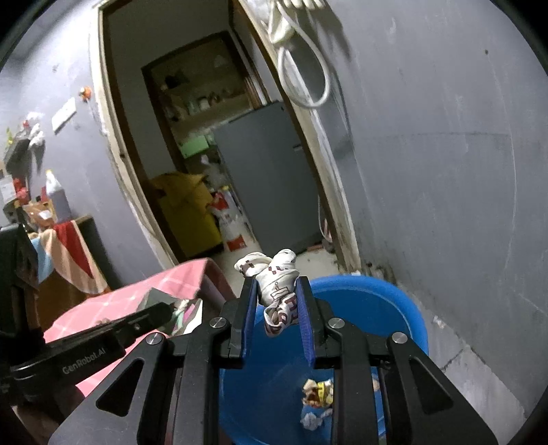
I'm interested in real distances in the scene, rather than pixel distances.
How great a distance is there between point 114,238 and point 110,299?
0.432 meters

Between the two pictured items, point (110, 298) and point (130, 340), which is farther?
point (110, 298)

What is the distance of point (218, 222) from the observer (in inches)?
65.47

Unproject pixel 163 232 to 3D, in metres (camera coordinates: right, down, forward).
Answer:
(-0.440, 0.017, 0.775)

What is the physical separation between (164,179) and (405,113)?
167.4 centimetres

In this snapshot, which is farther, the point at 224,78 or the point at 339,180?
the point at 224,78

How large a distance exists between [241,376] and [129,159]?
81.2cm

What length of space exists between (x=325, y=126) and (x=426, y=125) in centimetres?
40.0

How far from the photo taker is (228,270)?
1.429 meters

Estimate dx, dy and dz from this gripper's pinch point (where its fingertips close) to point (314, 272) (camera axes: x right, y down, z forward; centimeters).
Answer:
(21.4, 18.8, 91.4)

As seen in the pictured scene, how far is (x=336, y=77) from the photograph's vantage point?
0.545 metres

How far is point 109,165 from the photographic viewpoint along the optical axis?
59.5cm

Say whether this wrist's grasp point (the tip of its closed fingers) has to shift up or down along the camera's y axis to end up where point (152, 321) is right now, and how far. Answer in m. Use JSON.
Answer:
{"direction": "down", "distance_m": 0.035}

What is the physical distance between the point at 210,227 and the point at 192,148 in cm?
70.4

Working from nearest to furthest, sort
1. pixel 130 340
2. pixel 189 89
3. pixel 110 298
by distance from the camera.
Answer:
pixel 130 340 → pixel 110 298 → pixel 189 89

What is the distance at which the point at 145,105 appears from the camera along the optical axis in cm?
149.1

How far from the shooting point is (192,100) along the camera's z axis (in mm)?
1627

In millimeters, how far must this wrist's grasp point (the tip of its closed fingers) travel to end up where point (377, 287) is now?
187

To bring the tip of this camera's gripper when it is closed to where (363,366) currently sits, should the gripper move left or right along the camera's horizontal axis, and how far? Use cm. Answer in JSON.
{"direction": "right", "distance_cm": 2.8}

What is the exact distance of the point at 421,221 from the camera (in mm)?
487

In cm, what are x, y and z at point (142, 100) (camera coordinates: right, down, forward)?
(-124.8, -123.3, 146.4)

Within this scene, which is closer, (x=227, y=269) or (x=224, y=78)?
(x=227, y=269)

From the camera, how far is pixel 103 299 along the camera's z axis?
0.351 meters

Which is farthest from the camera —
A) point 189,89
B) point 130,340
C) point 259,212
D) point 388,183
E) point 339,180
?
point 189,89

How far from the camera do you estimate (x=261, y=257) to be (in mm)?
131

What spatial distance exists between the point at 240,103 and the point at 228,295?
183.9 cm

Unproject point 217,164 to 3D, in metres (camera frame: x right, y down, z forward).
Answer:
(-0.429, -0.506, 1.571)
